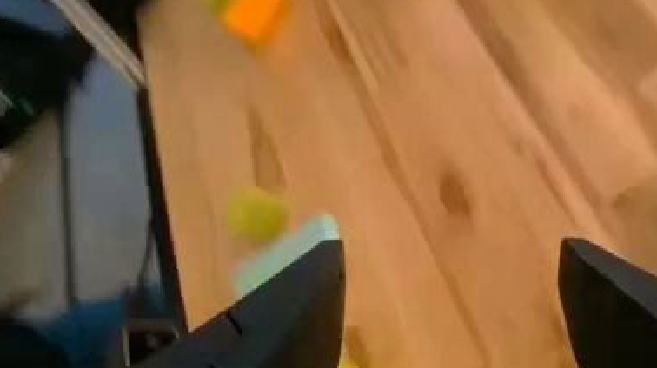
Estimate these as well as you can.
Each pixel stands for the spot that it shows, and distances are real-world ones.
The estimated distance from the point at (x=242, y=132) to the point at (x=305, y=80) is 7.6 cm.
The camera sees the point at (x=530, y=304) at a depth of 29.9 cm.
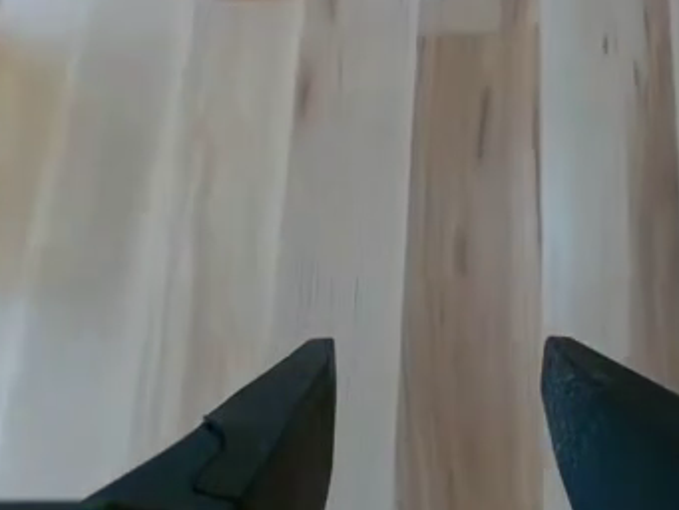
The estimated distance from the point at (x=381, y=80) to the point at (x=220, y=10) is 7.5 cm.
The camera sees the point at (x=48, y=485) at a depth of 22.0 cm.
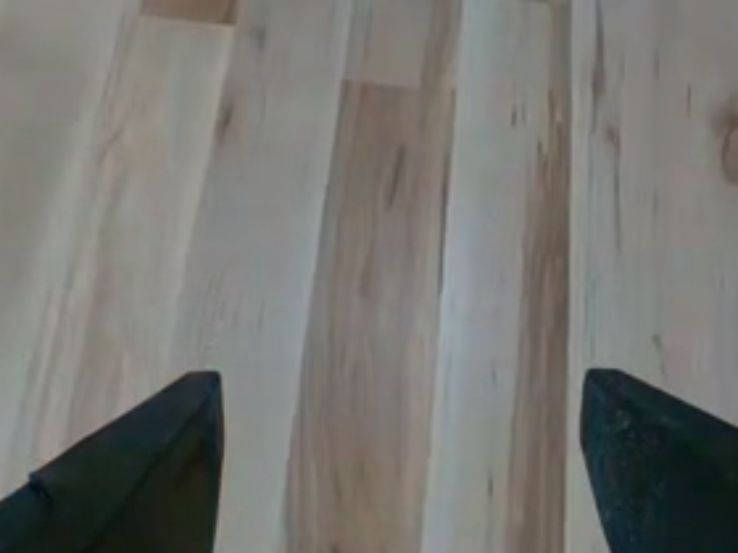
The estimated distance from the point at (x=338, y=235) to the point at (x=702, y=138) is 14.7 cm.
The camera sees the point at (x=702, y=138) at a depth of 33.1 cm.
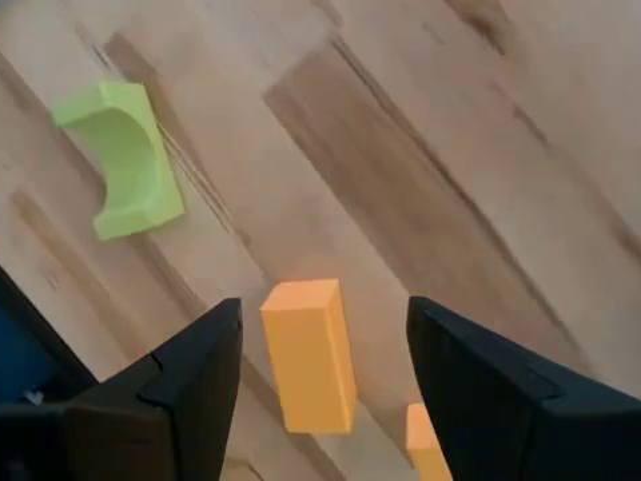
The estimated distance from the point at (x=341, y=453) to the point at (x=330, y=22) is 20.9 cm.
The camera sees the point at (x=194, y=100) at a depth of 18.8 cm.
